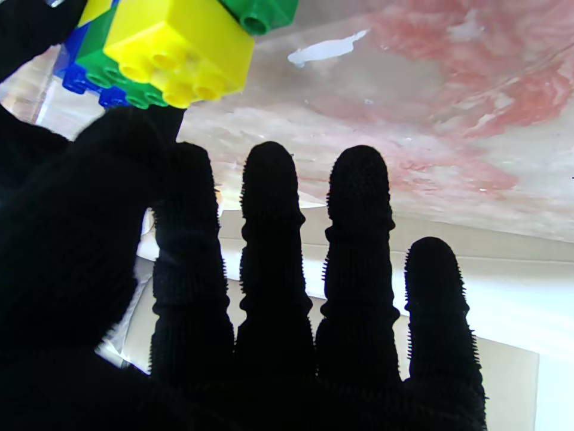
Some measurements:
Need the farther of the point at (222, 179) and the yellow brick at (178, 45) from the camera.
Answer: The point at (222, 179)
